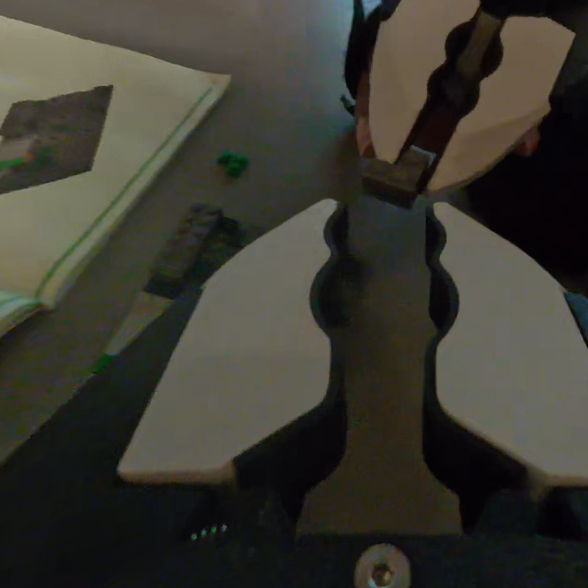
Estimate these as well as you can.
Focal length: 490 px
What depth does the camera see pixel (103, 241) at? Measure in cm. 26.9 cm
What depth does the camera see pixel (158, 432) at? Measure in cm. 7.4 cm
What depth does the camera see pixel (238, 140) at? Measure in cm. 31.7 cm
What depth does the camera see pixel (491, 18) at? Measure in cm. 17.9 cm
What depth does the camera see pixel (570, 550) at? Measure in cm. 5.0 cm
